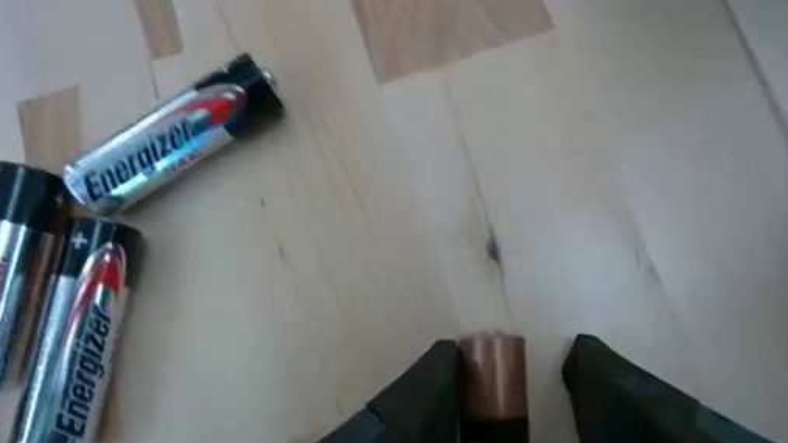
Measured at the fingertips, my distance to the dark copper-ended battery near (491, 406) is 0.019 m.
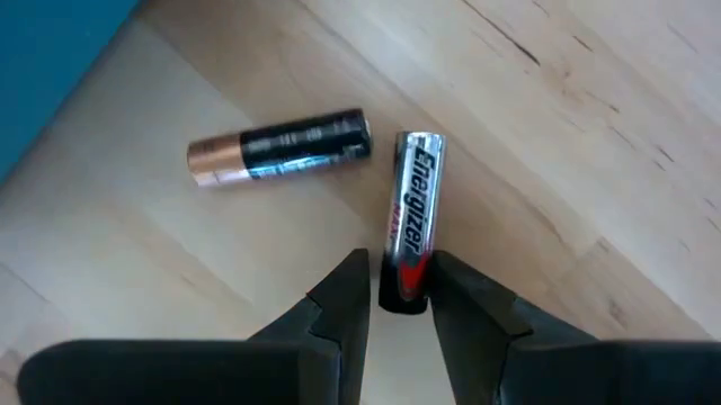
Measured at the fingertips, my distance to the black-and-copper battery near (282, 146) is 0.049 m.
